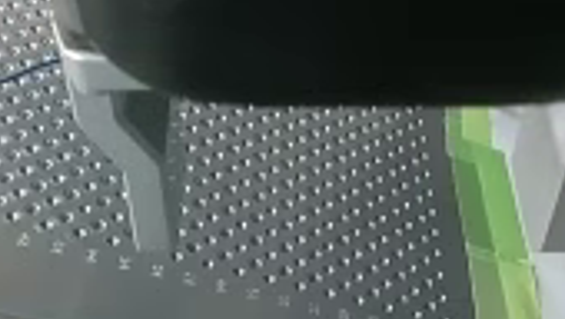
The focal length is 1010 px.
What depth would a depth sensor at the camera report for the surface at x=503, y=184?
about 784 mm
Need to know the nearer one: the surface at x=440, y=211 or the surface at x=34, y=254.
the surface at x=34, y=254
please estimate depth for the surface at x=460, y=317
about 662 mm
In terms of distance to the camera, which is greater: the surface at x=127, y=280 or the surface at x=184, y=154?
the surface at x=184, y=154
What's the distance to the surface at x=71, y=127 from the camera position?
about 667 mm
